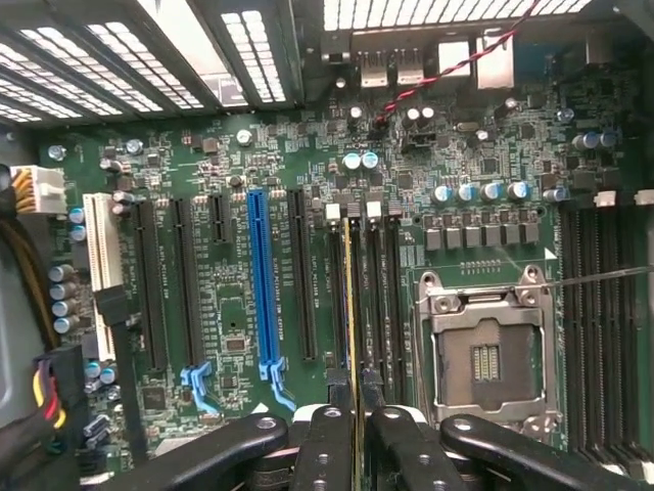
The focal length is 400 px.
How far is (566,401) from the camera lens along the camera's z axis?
0.716 feet

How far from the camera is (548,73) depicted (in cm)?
20.9

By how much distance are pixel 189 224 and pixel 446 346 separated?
14.9 centimetres

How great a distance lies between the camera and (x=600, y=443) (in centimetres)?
21.7

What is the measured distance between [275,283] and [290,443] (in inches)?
4.81

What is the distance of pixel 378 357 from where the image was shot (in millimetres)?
214

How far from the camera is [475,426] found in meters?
0.100

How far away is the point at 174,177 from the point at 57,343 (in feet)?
0.362

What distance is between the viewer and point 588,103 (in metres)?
0.211

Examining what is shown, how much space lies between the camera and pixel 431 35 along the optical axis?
180 millimetres

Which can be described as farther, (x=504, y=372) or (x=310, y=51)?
(x=504, y=372)

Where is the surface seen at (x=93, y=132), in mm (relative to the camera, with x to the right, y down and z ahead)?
(-123, -63, 211)

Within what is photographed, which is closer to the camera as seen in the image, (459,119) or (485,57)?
(485,57)

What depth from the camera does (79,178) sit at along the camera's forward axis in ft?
0.698

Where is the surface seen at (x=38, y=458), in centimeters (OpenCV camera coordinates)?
(-13.5, 9.8, 18.7)

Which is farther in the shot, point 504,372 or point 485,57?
point 504,372

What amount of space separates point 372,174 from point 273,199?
2.13 inches
